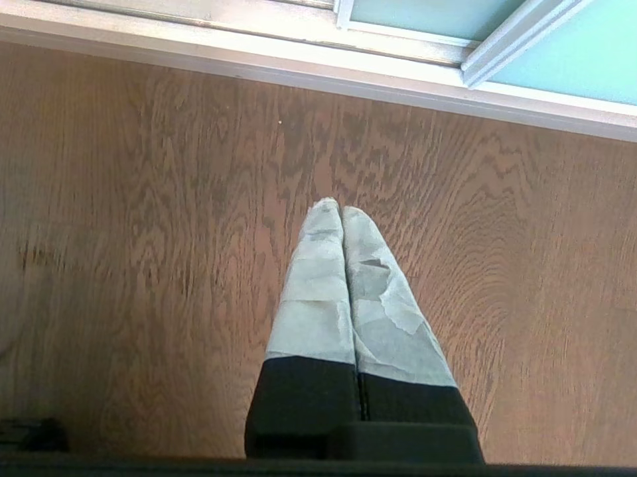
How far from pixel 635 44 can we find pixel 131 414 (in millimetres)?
694

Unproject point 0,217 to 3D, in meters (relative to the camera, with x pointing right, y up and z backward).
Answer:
(-0.429, 0.028, -0.547)

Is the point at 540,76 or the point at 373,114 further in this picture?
the point at 373,114

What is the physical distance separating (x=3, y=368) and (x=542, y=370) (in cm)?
74.7

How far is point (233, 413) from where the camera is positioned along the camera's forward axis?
0.581 m

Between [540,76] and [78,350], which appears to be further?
[78,350]

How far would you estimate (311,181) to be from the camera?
56.8 centimetres

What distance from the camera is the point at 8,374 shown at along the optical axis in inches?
22.02

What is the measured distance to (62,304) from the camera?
0.559m

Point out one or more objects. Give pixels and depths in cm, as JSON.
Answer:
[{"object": "floor", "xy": [137, 199], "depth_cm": 55.7}]

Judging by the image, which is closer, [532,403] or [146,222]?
[146,222]

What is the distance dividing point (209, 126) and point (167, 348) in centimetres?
30.6

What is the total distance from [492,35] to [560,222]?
29.6 centimetres

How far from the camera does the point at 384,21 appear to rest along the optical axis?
463mm

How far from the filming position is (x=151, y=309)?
566 mm

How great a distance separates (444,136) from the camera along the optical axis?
0.574 m

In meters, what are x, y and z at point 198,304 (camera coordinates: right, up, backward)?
(-0.164, -0.090, -0.569)

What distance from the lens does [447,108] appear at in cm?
56.3
